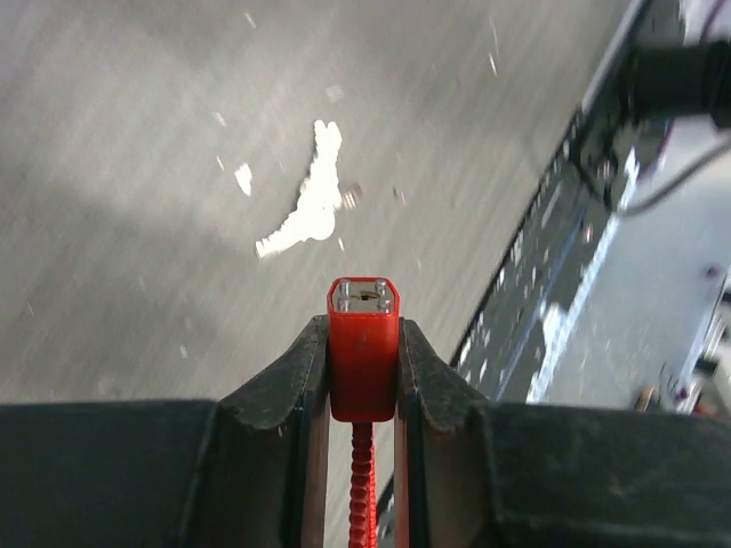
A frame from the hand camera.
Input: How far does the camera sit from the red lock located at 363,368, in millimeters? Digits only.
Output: 110
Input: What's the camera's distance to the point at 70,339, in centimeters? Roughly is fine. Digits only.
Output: 17
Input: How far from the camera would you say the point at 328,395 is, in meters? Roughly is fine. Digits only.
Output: 0.08
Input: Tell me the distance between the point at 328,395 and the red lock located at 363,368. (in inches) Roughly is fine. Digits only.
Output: 1
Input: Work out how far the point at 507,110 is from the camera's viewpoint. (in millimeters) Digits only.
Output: 304
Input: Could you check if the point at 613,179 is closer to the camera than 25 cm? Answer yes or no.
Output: no
